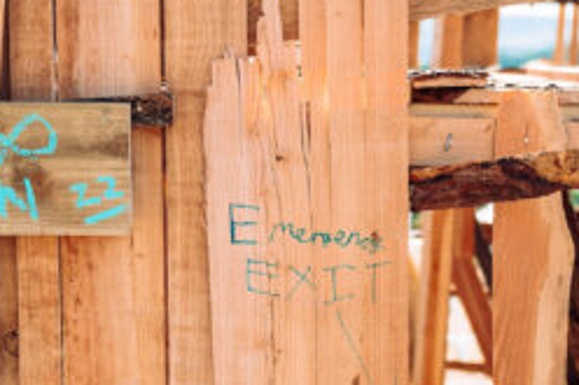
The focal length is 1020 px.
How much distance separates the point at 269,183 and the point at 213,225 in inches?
6.3

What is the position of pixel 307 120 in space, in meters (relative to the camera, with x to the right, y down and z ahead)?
(0.04, -0.16, 2.32)

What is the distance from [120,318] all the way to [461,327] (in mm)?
9479

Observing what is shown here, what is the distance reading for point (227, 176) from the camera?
232 centimetres

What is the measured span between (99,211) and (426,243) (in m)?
2.39

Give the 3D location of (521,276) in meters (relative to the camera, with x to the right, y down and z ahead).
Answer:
(0.55, 0.20, 2.38)

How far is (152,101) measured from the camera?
2.29 meters

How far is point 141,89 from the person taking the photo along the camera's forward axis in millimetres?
2353

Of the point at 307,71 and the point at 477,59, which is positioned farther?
the point at 477,59

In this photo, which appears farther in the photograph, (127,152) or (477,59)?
(477,59)

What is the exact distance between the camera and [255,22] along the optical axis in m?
2.42

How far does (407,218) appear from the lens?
2347mm

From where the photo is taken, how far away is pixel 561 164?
2.12 meters

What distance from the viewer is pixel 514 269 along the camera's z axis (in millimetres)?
2391

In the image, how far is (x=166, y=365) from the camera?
237cm

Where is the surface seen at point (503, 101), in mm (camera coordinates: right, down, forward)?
(492, -207, 2372)

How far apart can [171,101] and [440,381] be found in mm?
2628

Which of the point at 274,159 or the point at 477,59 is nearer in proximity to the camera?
the point at 274,159

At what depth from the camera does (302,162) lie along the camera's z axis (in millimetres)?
2325

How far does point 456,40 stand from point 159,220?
2.21 meters

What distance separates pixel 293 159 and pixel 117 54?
0.46m
